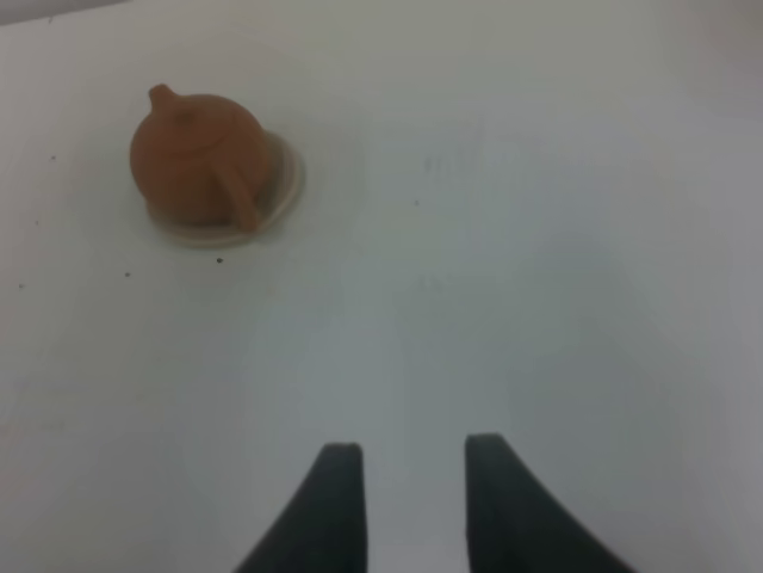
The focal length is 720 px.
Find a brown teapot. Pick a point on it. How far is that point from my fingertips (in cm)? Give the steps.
Where the fingertips would meet: at (406, 475), depth ≈ 12.0 cm
Brown teapot: at (203, 155), depth ≈ 43.7 cm
Ahead = object depth - fingertip depth = 43.7 - 12.0 = 31.7 cm
Right of the fingertips ≈ -11.1 cm
Down from the fingertips ≈ -11.3 cm
Distance = √(ahead² + right² + down²) = √(31.7² + (-11.1)² + (-11.3)²) = 35.4 cm
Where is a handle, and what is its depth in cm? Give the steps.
Position in the image: (244, 209)
Opposite edges: (226, 164), (253, 230)
Size in pixels = √((253 - 226)² + (230 - 164)²) = 71 px
Real size ≈ 4.6 cm
Distance from the camera = focal length · real size / size in pixels = 720 · 4.6 / 71 = 46.6 cm
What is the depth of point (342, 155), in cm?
50.5
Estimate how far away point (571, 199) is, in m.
0.44
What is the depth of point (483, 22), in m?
0.57
